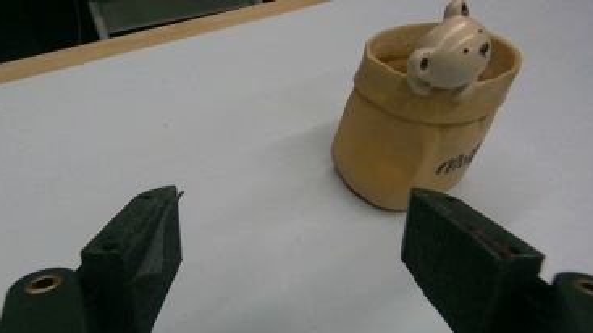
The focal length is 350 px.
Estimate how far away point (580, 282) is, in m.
0.064
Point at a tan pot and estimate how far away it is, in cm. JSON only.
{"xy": [409, 138], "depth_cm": 16.9}
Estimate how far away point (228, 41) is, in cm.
36.8
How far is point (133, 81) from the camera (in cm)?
31.2
